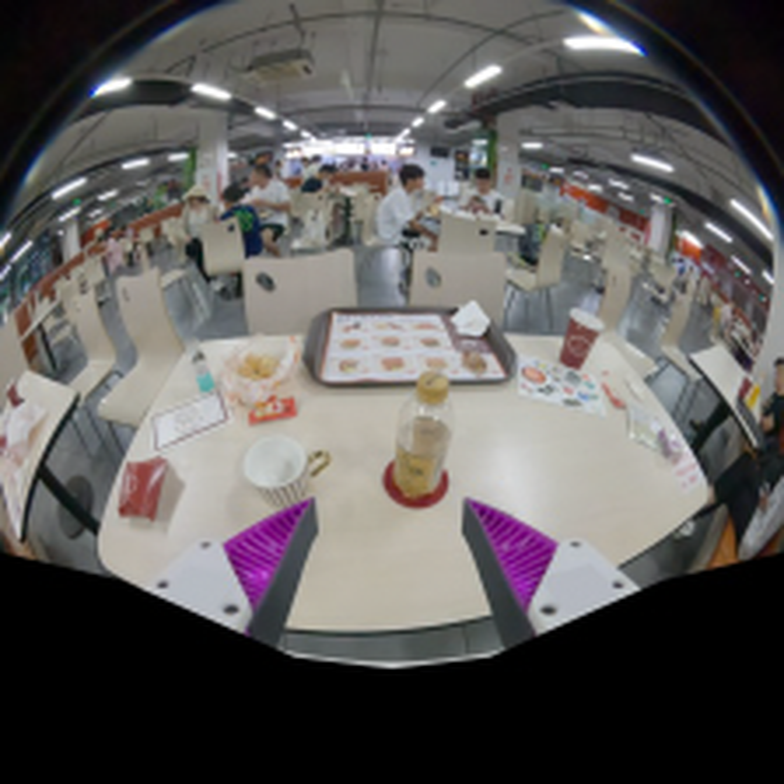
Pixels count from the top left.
Operator: After the wrist spins the camera half a turn around its viewing axis, where would the red cup at <582, 327> be relative to the white cup at <278, 467>: left or right?
Robot: Left
Operator: In image pixel coordinates, with x growing rightward, does the tall bottle at <425, 421> have a smaller x value than the red packet at <274, 411>?
Robot: No
Operator: A point further along the ray from the white cup at <278, 467> past the red cup at <582, 327> lies on which side of the red cup at <582, 327>, left or right?
Robot: Right
Operator: Pulled directly away from the camera, would the tall bottle at <425, 421> lead the way ahead of the red packet at <274, 411>?
Robot: No
Operator: Sorting items by how far they are from the camera, farthest first, does the tall bottle at <425, 421> come after the red cup at <582, 327>?
Robot: Yes
Operator: After a pan to centre the red packet at <274, 411> that stops halfway, on which side of centre does the red packet at <274, 411> remain, left or right?
Robot: Left
